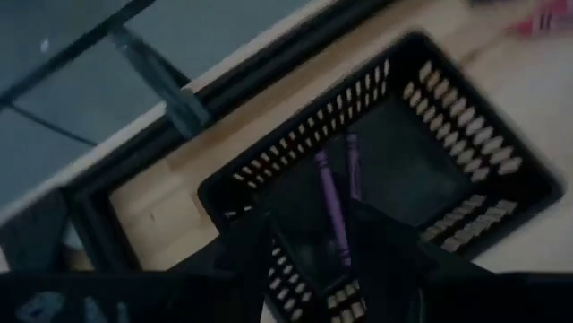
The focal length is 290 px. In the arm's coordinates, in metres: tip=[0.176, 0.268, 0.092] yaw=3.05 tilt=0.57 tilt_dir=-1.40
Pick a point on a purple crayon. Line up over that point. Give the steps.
Purple crayon: pixel (331, 196)
Where the gripper would land: (327, 218)
Offset right in the picture ≈ 0.004 m
Offset up in the picture ≈ 0.015 m
Picture right, in the arm's axes = (cos(yaw), sin(yaw)) = (cos(3.05), sin(3.05)) = (-0.996, 0.091)
Picture up, in the arm's axes = (-sin(yaw), cos(yaw)) = (-0.091, -0.996)
Move = offset right × picture right + offset up × picture up = 0.004 × (-0.996, 0.091) + 0.015 × (-0.091, -0.996) = (-0.005, -0.015) m
New position = tip + move = (0.176, 0.268) + (-0.005, -0.015) = (0.171, 0.253) m
Length of the move = √((-0.005)² + (-0.015)²) = 0.016 m
Lined up already (within 0.02 m)? 0.016 < 0.02, so yes
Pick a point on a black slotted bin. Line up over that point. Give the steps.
Black slotted bin: pixel (457, 178)
Where the gripper would land: (327, 218)
Offset right in the picture ≈ 0.085 m
Offset up in the picture ≈ 0.025 m
Picture right, in the arm's axes = (cos(yaw), sin(yaw)) = (cos(3.05), sin(3.05)) = (-0.996, 0.091)
Picture up, in the arm's axes = (-sin(yaw), cos(yaw)) = (-0.091, -0.996)
Move = offset right × picture right + offset up × picture up = 0.085 × (-0.996, 0.091) + 0.025 × (-0.091, -0.996) = (-0.087, -0.017) m
New position = tip + move = (0.176, 0.268) + (-0.087, -0.017) = (0.089, 0.251) m
Length of the move = √((-0.087)² + (-0.017)²) = 0.089 m
Lined up already (within 0.02 m)? 0.089 ≥ 0.02, so no
